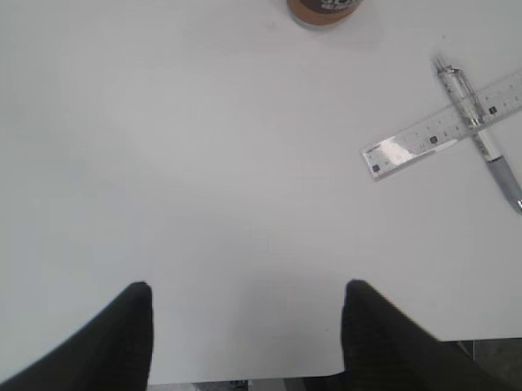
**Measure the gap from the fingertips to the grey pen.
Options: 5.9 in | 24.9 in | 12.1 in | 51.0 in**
12.1 in

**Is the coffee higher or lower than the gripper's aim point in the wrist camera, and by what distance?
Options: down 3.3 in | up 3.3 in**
up 3.3 in

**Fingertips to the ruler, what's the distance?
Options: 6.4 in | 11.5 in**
11.5 in

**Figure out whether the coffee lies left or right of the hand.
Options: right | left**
right

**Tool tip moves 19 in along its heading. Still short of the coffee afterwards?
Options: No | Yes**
No

